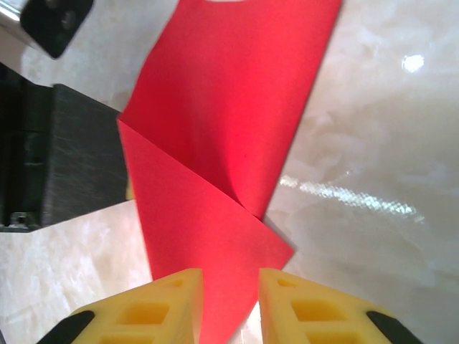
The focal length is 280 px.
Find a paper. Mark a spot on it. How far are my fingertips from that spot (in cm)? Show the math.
Where the fingertips would meet: at (231, 281), depth ≈ 9.3 cm
Paper: at (211, 116), depth ≈ 14.4 cm
Ahead = object depth - fingertip depth = 14.4 - 9.3 = 5.1 cm
Right of the fingertips ≈ -1.0 cm
Down from the fingertips ≈ -6.5 cm
Distance = √(ahead² + right² + down²) = √(5.1² + (-1.0)² + (-6.5)²) = 8.3 cm
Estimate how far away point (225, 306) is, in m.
0.13
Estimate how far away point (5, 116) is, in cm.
9.8
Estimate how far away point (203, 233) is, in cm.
13.2
